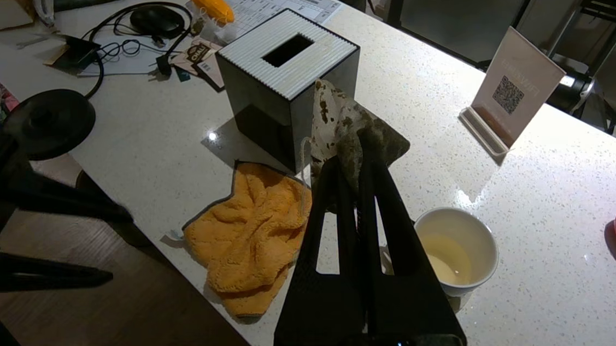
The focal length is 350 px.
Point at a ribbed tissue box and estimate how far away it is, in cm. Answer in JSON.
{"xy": [290, 53], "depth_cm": 47.6}
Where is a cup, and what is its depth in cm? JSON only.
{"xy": [457, 241], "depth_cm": 41.6}
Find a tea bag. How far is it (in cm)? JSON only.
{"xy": [343, 118], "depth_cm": 11.4}
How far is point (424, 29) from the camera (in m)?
1.80
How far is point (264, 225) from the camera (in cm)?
44.8
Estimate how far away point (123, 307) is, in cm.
124.1
